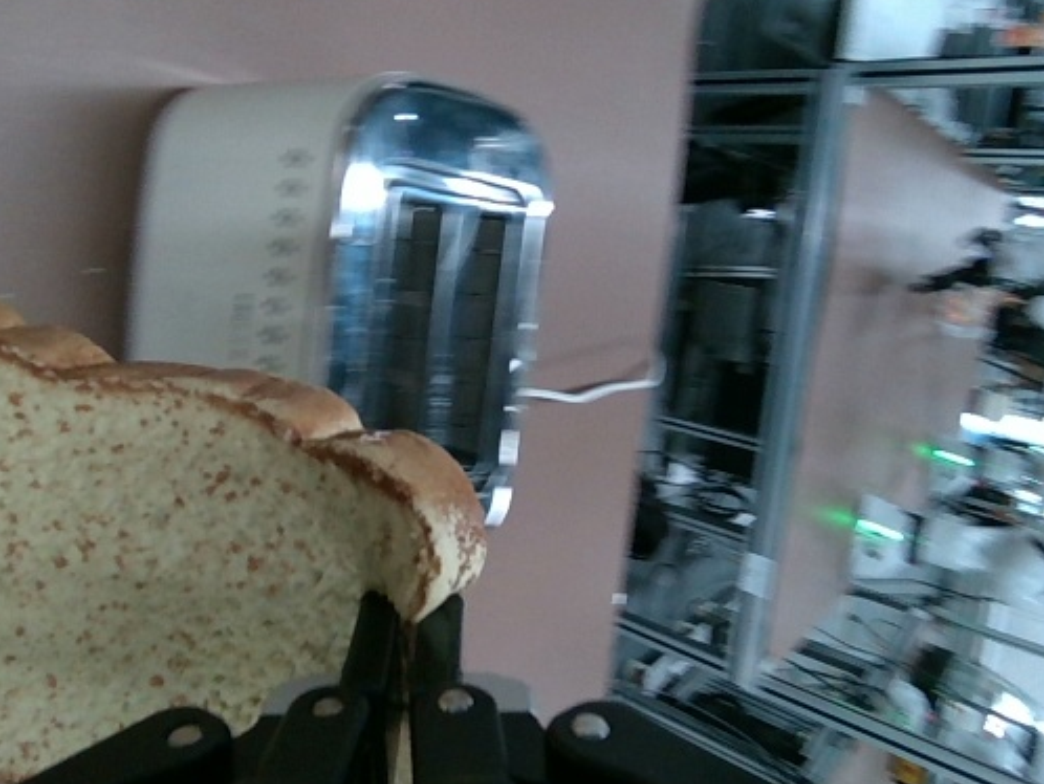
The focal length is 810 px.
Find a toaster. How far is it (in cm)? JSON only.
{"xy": [340, 233], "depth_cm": 34.3}
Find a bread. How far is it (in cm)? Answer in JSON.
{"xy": [154, 535], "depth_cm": 16.5}
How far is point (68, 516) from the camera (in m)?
0.172
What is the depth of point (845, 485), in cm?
185.3
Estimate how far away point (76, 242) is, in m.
0.433
